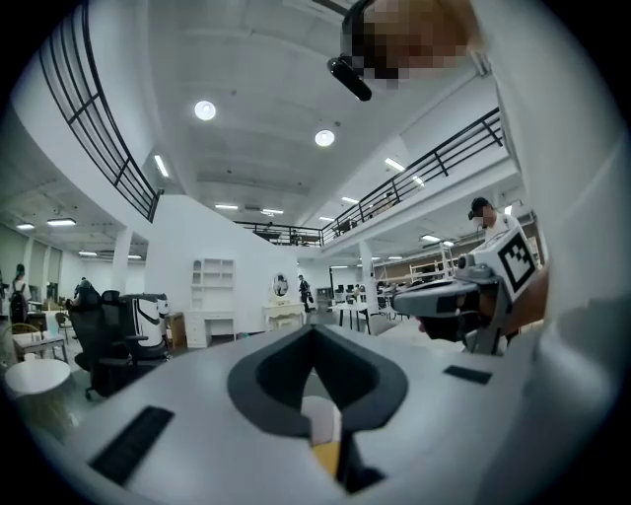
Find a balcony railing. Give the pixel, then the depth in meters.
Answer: x=434, y=162, 2.49 meters
